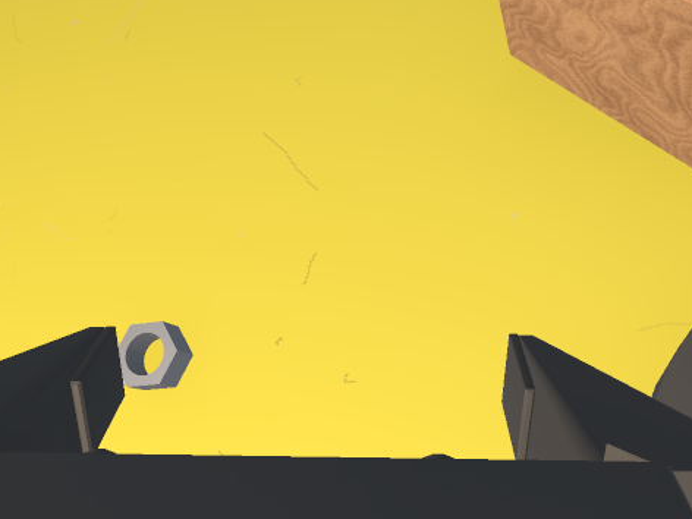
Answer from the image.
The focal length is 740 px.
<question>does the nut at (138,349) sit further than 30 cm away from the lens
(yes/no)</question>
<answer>no</answer>
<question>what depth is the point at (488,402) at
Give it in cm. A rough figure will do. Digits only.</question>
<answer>17</answer>
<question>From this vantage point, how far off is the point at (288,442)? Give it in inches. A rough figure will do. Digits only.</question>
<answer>7</answer>
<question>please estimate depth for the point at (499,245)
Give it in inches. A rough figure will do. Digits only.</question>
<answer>7</answer>
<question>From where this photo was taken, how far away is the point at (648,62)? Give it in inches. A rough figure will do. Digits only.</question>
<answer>6</answer>
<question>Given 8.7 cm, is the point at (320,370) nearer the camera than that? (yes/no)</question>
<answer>no</answer>
